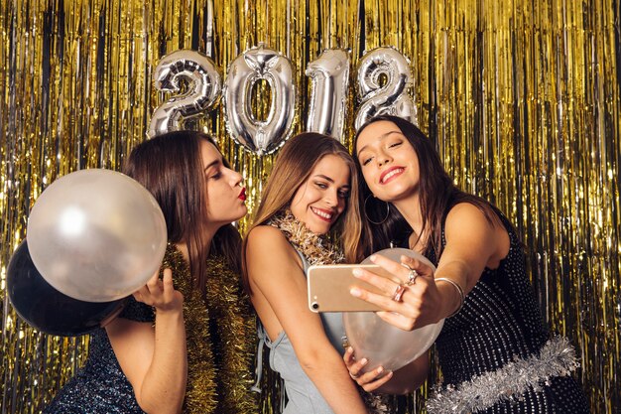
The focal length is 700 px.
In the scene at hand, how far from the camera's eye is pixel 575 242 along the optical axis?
2977 millimetres

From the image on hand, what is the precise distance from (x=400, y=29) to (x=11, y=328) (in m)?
2.02

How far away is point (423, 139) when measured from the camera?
6.70 feet

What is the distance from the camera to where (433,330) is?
150 cm

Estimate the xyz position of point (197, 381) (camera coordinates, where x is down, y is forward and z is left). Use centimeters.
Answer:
(43, 174, 28)

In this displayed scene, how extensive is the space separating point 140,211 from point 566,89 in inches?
88.4

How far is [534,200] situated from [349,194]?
1.17 meters

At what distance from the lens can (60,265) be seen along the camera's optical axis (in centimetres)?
131

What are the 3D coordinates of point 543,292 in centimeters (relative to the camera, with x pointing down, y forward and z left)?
(36, 295, -98)

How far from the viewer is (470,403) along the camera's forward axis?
174 cm

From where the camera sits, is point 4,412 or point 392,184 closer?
point 392,184

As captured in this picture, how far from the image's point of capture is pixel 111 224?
51.3 inches

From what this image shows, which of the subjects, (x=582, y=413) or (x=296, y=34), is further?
(x=296, y=34)

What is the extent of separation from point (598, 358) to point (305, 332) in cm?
171

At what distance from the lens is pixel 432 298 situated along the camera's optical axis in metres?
1.13

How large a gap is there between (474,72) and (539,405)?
1.71 metres

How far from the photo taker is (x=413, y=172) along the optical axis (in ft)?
6.53

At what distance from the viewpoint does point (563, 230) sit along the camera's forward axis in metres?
2.98

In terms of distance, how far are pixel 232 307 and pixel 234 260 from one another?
0.57 ft

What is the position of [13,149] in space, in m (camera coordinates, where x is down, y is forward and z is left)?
(-0.23, 2.83, 1.20)
